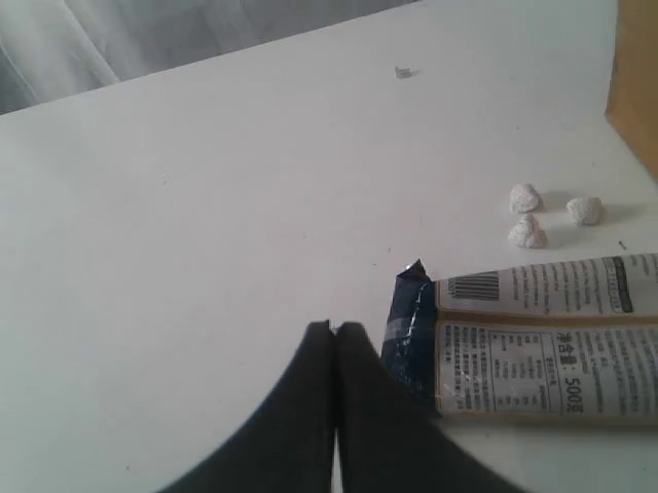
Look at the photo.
Judge whether the point at column 582, row 180 lies more than 20 centimeters away from the camera. True or false? -> true
From the camera's point of view, which is nearer: the point at column 424, row 72 or the point at column 344, row 350? -> point at column 344, row 350
Is the point at column 192, row 73 at less than 30 centimeters from the camera? True or false? -> false
Between the point at column 32, row 98 and the point at column 102, row 138, which is at greater depth? -> point at column 32, row 98
How far does the point at column 172, row 126 lie from the point of view of this shot, in centimetres? Just the number. -> 52.9
Compute the norm of the vector from the point at column 172, row 126 to the point at column 582, row 180. In centimetres, please. Just the number. -> 39.4
